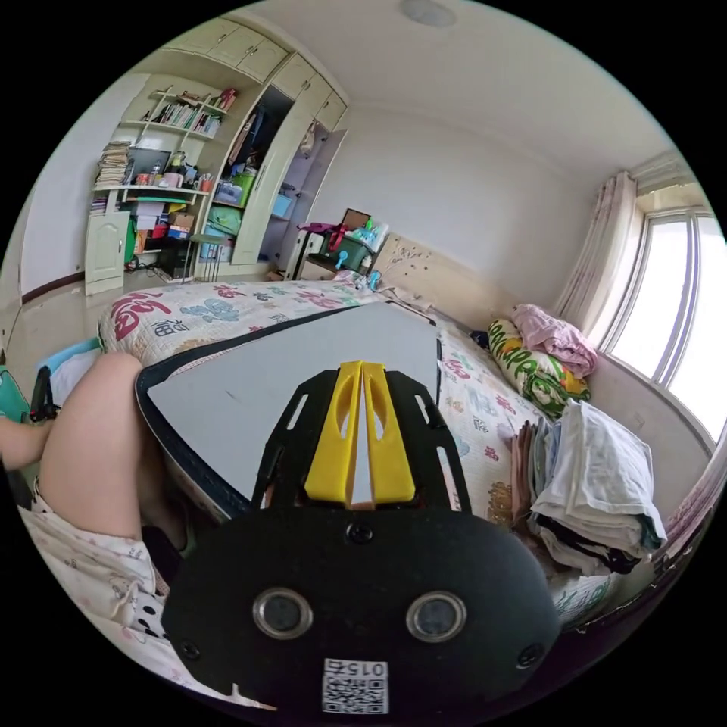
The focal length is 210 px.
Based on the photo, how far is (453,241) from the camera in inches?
87.51

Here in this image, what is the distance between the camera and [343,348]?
0.651m

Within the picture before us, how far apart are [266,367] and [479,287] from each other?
2681mm

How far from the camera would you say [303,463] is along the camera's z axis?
0.066m

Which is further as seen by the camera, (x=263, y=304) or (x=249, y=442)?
(x=263, y=304)

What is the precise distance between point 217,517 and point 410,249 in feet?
9.491

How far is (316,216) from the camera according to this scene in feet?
8.606

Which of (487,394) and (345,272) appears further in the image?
(345,272)

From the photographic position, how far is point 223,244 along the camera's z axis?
2.157 m

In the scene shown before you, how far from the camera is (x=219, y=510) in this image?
191 mm

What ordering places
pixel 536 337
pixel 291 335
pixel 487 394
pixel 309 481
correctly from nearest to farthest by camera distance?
pixel 309 481 < pixel 291 335 < pixel 487 394 < pixel 536 337

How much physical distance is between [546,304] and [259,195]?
392.8 cm

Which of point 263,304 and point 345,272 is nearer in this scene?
point 263,304

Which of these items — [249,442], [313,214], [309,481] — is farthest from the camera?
[313,214]

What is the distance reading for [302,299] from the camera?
3.250 ft

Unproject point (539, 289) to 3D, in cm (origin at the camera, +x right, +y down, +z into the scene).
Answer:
(223.2, -98.4, 199.4)

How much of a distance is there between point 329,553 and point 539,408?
1.731m

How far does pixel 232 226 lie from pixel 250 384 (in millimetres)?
2892

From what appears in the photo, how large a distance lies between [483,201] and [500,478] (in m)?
3.019

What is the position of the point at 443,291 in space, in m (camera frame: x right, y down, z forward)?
(1.019, -0.948, 2.429)

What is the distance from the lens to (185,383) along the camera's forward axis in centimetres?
30.3

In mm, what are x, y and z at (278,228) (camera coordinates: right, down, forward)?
(-1340, -2251, 2837)

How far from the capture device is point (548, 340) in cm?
113.7
